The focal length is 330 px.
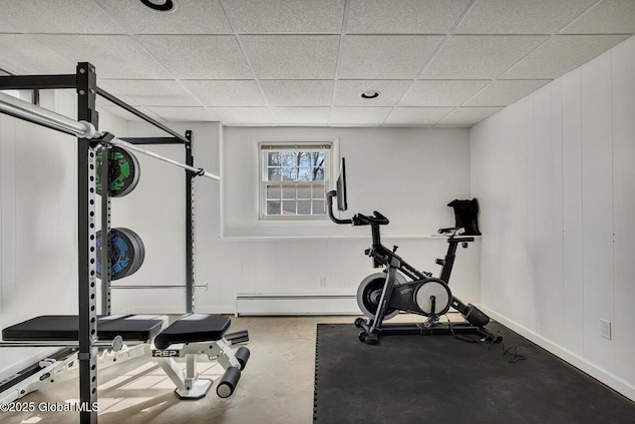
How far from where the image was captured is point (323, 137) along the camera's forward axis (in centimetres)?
411

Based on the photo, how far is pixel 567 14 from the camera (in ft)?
5.88

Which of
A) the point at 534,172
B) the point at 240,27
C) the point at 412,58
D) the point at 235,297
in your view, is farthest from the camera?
the point at 235,297

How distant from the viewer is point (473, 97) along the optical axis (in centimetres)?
308

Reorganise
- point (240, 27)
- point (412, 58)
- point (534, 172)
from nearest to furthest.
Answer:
1. point (240, 27)
2. point (412, 58)
3. point (534, 172)

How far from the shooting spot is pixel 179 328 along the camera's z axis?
83.6 inches

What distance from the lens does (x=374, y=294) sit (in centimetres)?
332

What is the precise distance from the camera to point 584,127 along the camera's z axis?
2.42 metres

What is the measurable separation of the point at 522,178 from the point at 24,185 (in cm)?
414

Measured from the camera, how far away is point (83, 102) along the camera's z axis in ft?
4.87

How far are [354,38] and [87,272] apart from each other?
75.5 inches

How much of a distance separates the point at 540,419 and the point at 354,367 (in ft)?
3.90

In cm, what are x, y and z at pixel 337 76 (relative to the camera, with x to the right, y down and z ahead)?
(16, -106, 260)

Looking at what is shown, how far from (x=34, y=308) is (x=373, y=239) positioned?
9.19 feet

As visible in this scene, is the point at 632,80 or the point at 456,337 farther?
the point at 456,337

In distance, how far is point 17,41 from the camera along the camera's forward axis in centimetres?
209

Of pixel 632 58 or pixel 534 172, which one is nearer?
pixel 632 58

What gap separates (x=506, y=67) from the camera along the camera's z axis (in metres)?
2.45

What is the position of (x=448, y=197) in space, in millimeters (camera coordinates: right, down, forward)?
(1626, -174, 4119)

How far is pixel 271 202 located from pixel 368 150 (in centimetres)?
137

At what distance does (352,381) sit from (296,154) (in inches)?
108

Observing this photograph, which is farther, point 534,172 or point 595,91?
point 534,172

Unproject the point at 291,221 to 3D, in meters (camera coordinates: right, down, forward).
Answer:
(-0.32, 0.11, 4.15)
